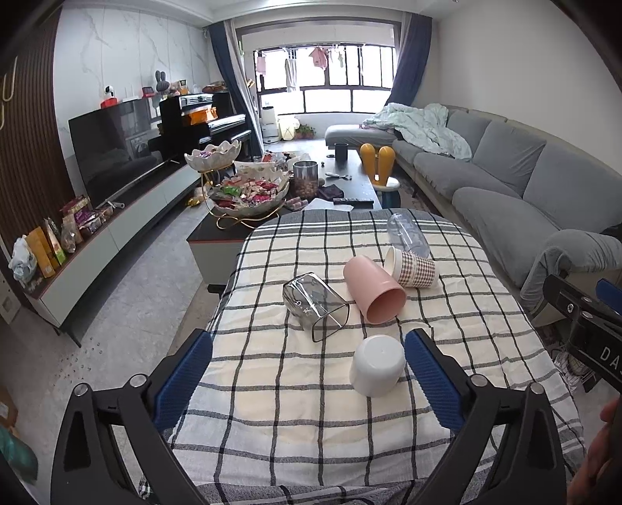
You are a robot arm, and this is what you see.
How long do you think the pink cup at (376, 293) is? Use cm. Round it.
Roughly 12 cm
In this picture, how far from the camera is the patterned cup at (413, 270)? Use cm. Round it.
Roughly 38 cm
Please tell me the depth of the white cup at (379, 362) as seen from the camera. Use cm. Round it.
Roughly 24 cm
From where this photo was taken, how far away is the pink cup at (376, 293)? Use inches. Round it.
Roughly 13 in
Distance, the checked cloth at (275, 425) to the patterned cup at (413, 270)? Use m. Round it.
Roughly 0.32 m
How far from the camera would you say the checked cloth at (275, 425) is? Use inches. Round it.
Roughly 10 in
